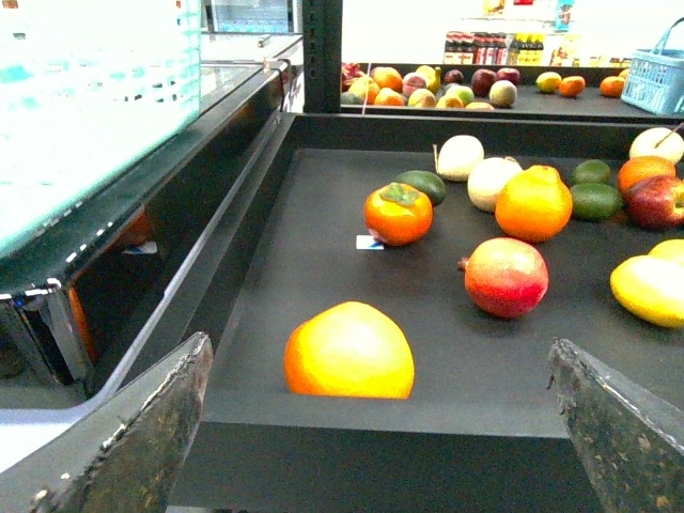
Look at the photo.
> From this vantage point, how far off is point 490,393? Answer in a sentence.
Point 490,393 appears at a camera distance of 36.3 centimeters.
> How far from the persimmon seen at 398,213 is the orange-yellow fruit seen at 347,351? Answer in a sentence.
The distance separating the orange-yellow fruit seen at 347,351 and the persimmon seen at 398,213 is roughly 29.2 centimeters.
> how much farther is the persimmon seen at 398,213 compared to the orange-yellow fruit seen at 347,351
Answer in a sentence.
Subtracting the depth of the orange-yellow fruit seen at 347,351 from that of the persimmon seen at 398,213 gives 25.5 centimeters.
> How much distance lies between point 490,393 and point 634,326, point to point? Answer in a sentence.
Point 490,393 and point 634,326 are 19.7 centimeters apart.
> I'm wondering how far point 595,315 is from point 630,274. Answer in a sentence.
From point 630,274 to point 595,315 it is 5.6 centimeters.
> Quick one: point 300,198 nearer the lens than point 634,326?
No
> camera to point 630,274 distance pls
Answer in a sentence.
The distance from the camera to point 630,274 is 44.4 centimeters.
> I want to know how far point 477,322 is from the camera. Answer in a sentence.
In camera coordinates, point 477,322 has a depth of 44.4 centimeters.
